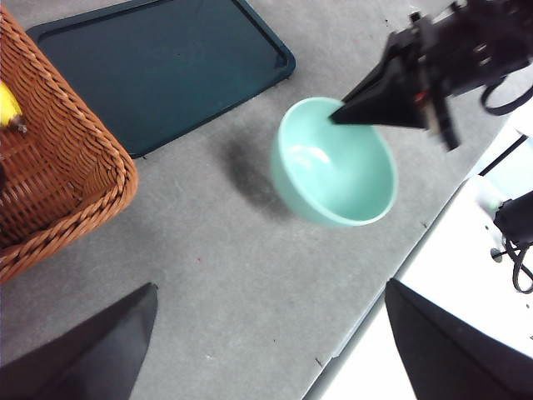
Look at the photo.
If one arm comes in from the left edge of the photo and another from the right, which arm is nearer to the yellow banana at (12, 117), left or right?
Left
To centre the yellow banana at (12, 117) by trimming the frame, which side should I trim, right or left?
Right
